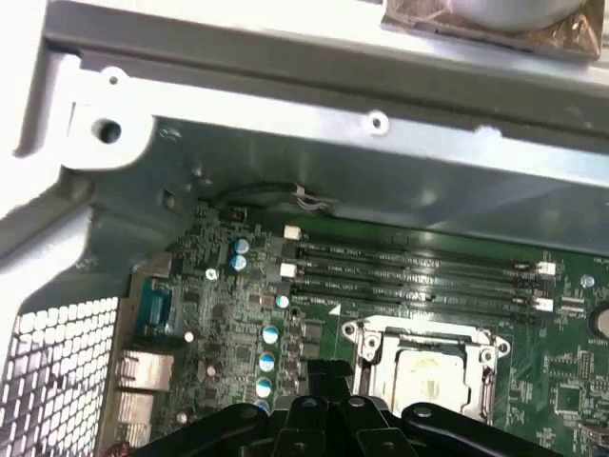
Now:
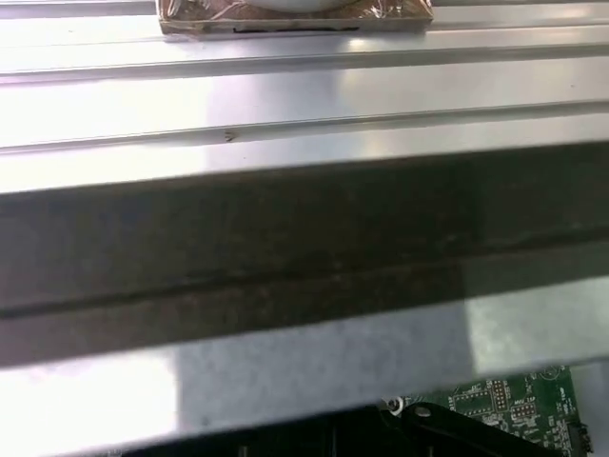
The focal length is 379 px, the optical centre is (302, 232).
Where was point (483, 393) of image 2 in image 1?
[573, 362]
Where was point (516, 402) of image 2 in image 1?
[597, 377]
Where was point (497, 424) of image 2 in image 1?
[577, 388]
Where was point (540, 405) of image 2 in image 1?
out of view
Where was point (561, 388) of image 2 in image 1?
out of view
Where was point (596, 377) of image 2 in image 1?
out of view
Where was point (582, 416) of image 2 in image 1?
out of view
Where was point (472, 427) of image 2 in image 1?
on the gripper
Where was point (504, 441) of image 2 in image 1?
on the gripper
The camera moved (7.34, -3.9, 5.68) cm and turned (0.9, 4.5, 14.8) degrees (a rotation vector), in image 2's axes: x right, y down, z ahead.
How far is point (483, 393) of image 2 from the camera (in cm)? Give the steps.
Match in image 1: (573, 362)
Lens distortion: small
Without the rotation = (573, 362) rotated by (-0.9, -4.5, -14.8) degrees = (555, 295)
Disparity in y = 295 - 393 = -98 px
Pixels from centre = 295 - 232 = 63 px
Depth = (focal length * move down - pixels from centre * move ahead) / disparity = (379 * (-3.9) - 63 * 5.68) / (-98) = (-1478.1 - 357.84) / (-98) = -1835.94 / (-98) = 18.7 cm
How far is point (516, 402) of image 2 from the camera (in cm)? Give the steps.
Match in image 1: (597, 377)
Lens distortion: small
Without the rotation = (597, 377) rotated by (-0.9, -4.5, -14.8) degrees = (579, 303)
Disparity in y = 303 - 402 = -99 px
Pixels from centre = 303 - 232 = 71 px
Depth = (focal length * move down - pixels from centre * move ahead) / disparity = (379 * (-3.9) - 71 * 5.68) / (-99) = (-1478.1 - 403.28) / (-99) = -1881.38 / (-99) = 19.0 cm
